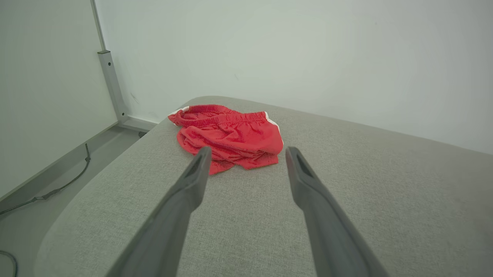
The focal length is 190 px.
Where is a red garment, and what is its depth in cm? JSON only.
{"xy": [240, 135], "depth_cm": 29.7}
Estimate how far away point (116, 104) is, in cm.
79.4
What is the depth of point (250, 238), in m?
0.21
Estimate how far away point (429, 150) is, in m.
0.39
